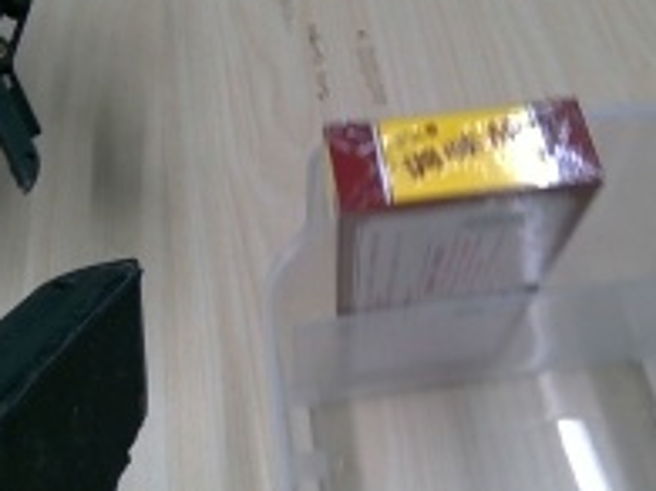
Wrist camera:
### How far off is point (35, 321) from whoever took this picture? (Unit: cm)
~7.8 cm

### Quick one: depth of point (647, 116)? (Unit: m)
~0.209 m

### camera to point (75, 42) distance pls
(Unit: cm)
~36.0 cm

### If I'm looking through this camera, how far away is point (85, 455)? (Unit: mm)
~79 mm

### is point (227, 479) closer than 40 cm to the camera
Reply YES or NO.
YES

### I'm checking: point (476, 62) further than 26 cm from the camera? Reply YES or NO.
YES

